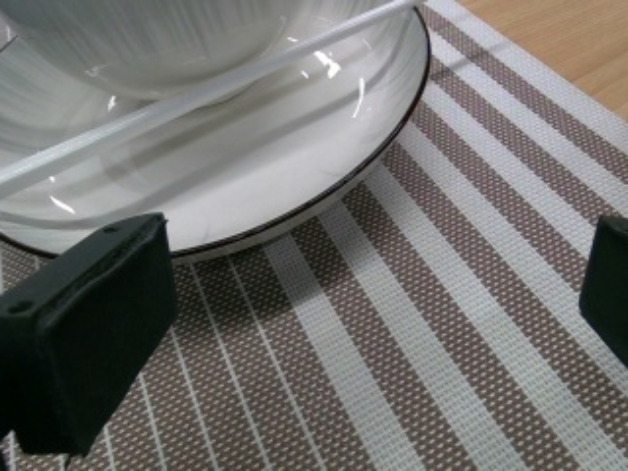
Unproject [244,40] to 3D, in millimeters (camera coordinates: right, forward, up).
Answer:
(-23, 142, 65)

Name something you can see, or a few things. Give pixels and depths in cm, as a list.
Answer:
- chopstick (154,112): 14.3 cm
- plate (260,167): 16.4 cm
- striped placemat (446,324): 12.6 cm

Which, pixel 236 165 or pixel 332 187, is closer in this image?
pixel 332 187

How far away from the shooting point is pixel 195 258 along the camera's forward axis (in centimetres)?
12.0

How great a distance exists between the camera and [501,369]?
0.116 metres

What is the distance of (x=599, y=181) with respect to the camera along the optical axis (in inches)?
5.73

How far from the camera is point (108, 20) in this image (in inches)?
4.89

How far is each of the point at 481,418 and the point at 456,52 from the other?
6.48 inches

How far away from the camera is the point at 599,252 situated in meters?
0.082

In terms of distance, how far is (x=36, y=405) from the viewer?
0.062 meters

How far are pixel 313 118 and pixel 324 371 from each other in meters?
0.101

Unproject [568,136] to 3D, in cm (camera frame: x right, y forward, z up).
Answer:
(10.0, 15.9, 3.9)

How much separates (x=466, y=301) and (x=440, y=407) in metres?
0.033

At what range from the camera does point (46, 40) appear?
0.445 feet

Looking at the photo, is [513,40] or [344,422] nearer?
[344,422]

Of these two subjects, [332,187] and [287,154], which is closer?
[332,187]

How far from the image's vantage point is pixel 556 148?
0.514 feet

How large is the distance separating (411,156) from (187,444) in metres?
0.124
